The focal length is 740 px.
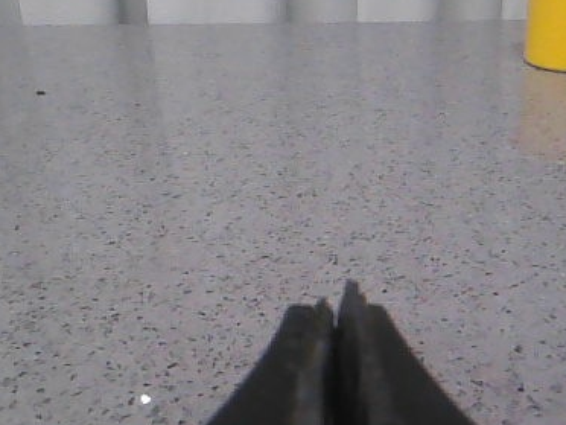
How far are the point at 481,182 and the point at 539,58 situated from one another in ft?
0.711

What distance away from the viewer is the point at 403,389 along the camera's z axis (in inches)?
3.56

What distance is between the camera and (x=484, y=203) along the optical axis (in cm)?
34.6

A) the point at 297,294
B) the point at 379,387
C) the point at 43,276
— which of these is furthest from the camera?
the point at 43,276

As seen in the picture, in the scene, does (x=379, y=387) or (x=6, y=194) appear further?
(x=6, y=194)

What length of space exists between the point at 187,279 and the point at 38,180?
138 mm

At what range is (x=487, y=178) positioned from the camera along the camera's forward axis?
370 mm

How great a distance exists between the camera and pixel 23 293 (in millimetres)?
298

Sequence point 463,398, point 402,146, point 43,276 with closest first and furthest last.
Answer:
point 463,398 < point 43,276 < point 402,146

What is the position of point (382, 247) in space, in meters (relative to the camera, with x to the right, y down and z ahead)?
(0.042, 0.015, 0.313)

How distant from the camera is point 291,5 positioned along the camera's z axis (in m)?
0.724

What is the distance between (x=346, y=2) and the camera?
71.5 centimetres

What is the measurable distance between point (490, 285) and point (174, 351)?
12.0 cm

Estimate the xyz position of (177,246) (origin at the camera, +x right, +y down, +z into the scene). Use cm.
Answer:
(-4.5, 1.4, 32.4)

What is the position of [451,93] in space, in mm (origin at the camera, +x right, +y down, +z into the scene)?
(114, -81, 497)

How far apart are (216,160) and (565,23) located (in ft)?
0.905

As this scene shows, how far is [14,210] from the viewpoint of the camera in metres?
0.366

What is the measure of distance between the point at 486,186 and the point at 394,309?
11.9 cm

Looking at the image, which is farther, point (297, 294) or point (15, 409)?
point (297, 294)

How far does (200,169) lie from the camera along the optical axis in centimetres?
39.9

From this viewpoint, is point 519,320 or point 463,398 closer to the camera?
point 463,398

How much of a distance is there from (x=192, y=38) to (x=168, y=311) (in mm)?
434

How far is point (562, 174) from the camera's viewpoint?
372 mm
